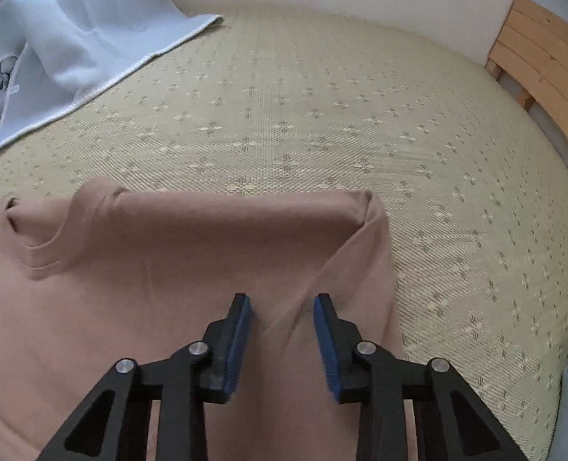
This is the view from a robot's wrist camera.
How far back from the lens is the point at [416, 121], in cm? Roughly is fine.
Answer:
Estimated at 25 cm.
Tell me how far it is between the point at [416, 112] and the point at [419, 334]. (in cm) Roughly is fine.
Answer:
Just about 26 cm.
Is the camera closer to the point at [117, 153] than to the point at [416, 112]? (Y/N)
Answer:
Y.
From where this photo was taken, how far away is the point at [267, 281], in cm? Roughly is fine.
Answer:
I'd estimate 13 cm.
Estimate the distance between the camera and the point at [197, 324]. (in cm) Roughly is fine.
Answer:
The depth is 12 cm.
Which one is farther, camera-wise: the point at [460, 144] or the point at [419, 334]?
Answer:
The point at [460, 144] sits farther back.
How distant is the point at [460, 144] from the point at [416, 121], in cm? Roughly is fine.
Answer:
Just about 6 cm.
